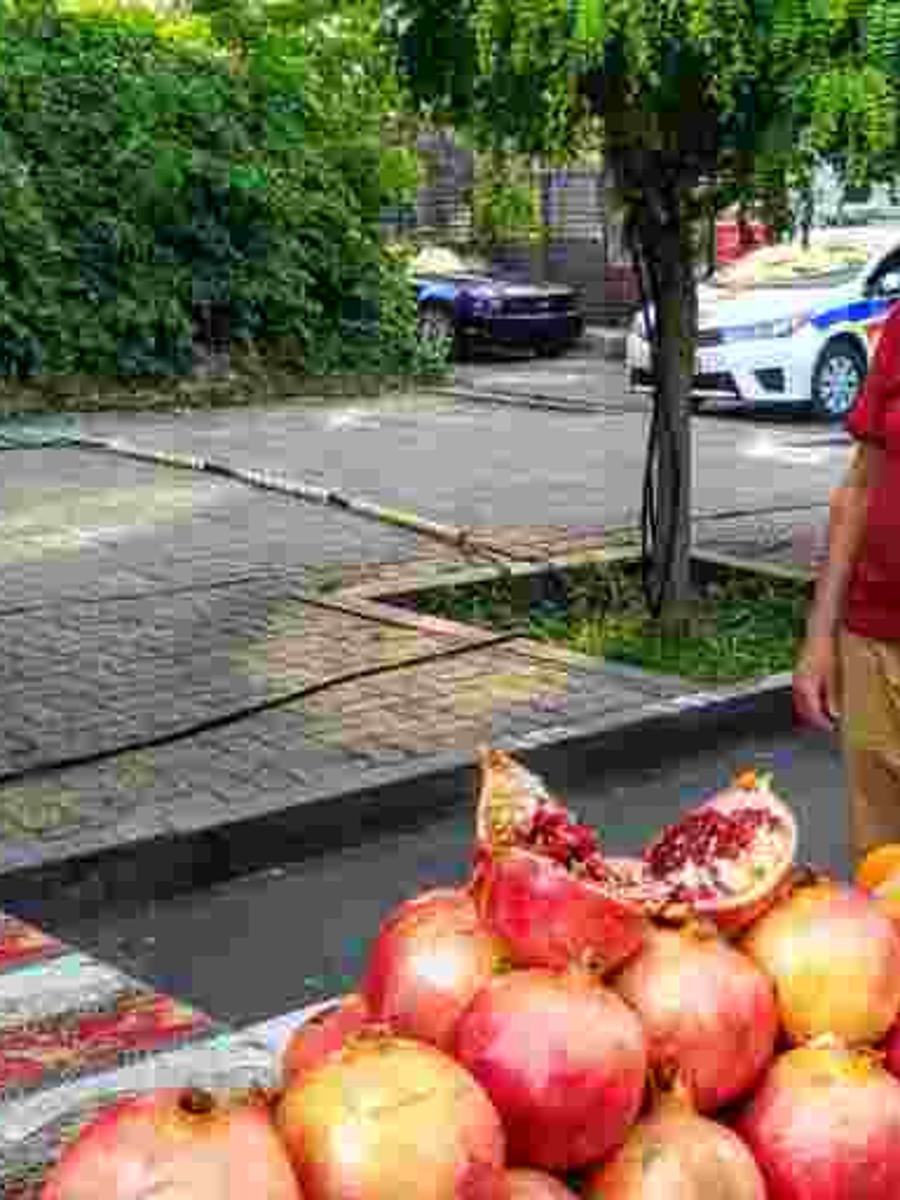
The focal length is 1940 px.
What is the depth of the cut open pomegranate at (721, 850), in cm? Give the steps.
Edges: (741, 772), (741, 929)
Actual span ≈ 18.2 cm
Apparent span = 929 - 772 = 157 px
Distance from the camera = focal length * actual span / apparent span = 1940 * 18.2 / 157 = 224.9 cm
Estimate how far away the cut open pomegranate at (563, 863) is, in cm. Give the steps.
Edges: (482, 757), (633, 956)
Actual span ≈ 26.4 cm
Apparent span = sqrt((633 - 482)^2 + (956 - 757)^2) = 250 px
Distance from the camera = focal length * actual span / apparent span = 1940 * 26.4 / 250 = 204.9 cm
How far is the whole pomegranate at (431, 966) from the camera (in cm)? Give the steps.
Edges: (471, 897), (376, 1021)
Actual span ≈ 16.3 cm
Apparent span = sqrt((471 - 376)^2 + (1021 - 897)^2) = 156 px
Distance from the camera = focal length * actual span / apparent span = 1940 * 16.3 / 156 = 202.7 cm
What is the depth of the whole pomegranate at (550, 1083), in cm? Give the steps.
Edges: (550, 970), (550, 1171)
Actual span ≈ 19.2 cm
Apparent span = 1171 - 970 = 201 px
Distance from the camera = focal length * actual span / apparent span = 1940 * 19.2 / 201 = 185.3 cm
